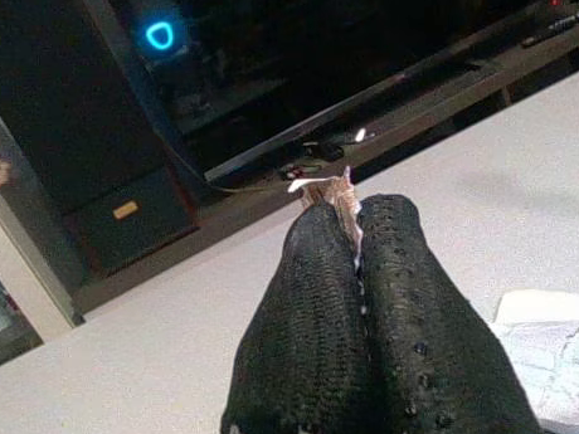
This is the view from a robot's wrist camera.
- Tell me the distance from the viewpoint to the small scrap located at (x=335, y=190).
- 10.3 centimetres
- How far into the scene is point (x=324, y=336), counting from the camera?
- 6.3 centimetres
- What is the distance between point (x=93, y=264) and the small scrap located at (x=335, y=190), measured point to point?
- 104.9 centimetres
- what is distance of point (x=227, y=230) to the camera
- 106.3 centimetres
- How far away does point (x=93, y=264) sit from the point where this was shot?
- 106.4 centimetres
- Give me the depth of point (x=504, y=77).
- 115.0 centimetres
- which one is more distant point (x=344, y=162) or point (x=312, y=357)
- Point (x=344, y=162)
